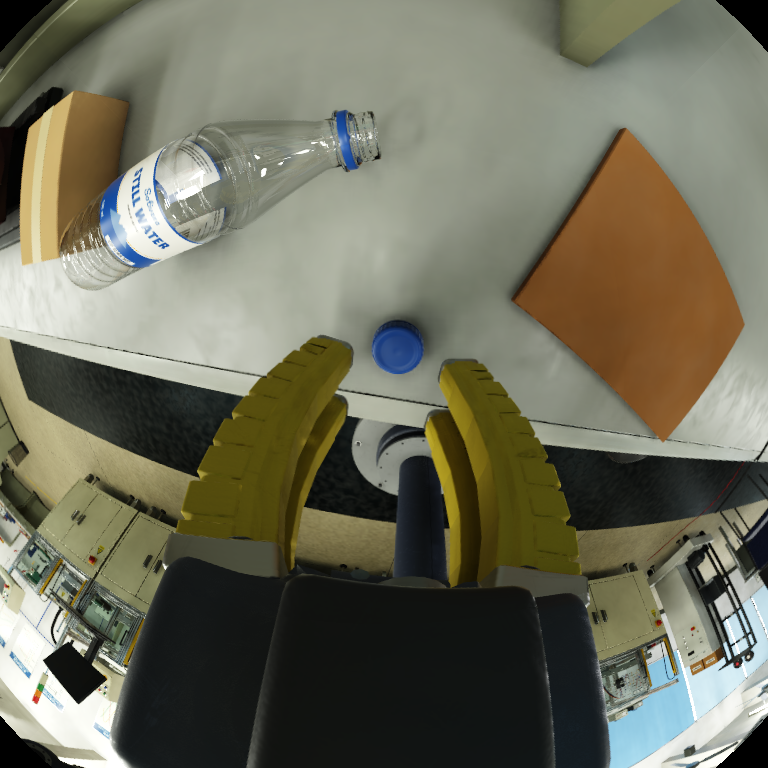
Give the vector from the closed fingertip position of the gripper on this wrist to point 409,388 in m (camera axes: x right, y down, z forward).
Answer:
(0.013, -0.001, 0.056)

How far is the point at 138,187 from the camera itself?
0.091 m

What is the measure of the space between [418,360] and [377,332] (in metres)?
0.029

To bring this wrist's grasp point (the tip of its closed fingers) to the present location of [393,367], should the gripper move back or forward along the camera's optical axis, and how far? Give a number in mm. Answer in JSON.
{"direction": "forward", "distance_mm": 36}

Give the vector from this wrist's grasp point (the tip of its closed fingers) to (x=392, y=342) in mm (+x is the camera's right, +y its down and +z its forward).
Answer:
(1, -28, 29)

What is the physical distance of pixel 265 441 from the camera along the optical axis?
78mm

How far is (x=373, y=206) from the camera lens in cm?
15.1

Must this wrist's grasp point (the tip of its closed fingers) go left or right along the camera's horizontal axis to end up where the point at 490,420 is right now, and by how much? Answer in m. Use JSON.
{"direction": "right", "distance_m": 0.034}

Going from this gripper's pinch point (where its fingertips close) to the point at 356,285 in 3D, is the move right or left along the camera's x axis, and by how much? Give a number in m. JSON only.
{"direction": "left", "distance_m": 0.020}

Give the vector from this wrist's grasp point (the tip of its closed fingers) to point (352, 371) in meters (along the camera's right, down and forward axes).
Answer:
(-0.024, -0.013, 0.053)

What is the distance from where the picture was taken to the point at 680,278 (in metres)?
0.136

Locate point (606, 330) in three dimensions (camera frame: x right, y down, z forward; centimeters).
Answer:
(14.7, -3.5, 16.2)

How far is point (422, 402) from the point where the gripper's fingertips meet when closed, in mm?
67

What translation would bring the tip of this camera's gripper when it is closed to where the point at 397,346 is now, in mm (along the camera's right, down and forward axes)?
(4, -26, 29)

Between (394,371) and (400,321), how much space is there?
3.0 centimetres

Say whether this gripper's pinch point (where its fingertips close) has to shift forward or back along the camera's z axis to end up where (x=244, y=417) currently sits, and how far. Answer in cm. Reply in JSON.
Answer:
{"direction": "back", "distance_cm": 6.2}

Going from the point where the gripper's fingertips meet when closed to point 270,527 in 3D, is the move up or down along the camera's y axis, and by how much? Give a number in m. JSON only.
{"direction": "down", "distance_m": 0.027}

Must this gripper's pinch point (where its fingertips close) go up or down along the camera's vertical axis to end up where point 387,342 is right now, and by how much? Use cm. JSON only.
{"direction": "up", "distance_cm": 2.8}

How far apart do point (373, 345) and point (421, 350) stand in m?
0.028

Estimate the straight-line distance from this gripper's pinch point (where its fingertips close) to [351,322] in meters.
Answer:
0.061
